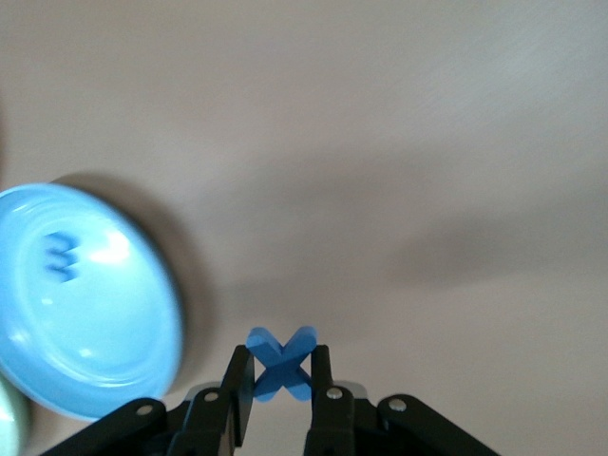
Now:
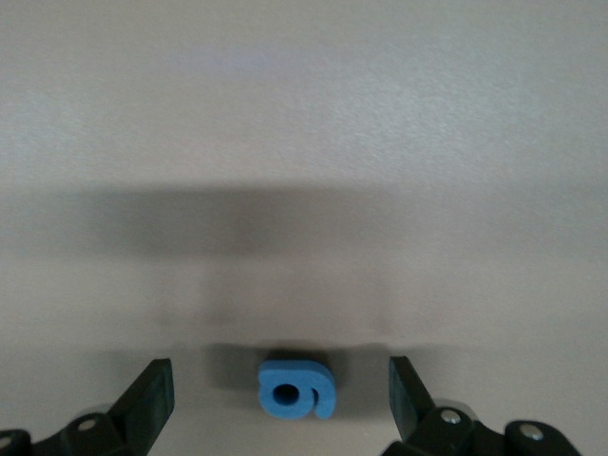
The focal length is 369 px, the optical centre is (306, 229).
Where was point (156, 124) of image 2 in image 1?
out of view
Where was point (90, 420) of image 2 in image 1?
on the gripper
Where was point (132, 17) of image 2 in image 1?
out of view
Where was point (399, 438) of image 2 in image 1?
on the gripper
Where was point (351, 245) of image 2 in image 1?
out of view
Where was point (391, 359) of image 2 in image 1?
on the gripper
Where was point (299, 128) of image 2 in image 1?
out of view
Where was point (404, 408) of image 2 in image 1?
on the gripper
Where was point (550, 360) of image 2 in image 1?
out of view
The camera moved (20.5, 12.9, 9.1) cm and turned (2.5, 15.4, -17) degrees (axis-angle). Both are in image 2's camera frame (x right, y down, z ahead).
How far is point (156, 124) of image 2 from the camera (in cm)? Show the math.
In image 1: out of view, so can't triangulate
Depth ≈ 14.8 cm
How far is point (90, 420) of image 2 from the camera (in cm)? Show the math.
In image 1: it moves with the camera, so can't triangulate
Depth ≈ 10.4 cm
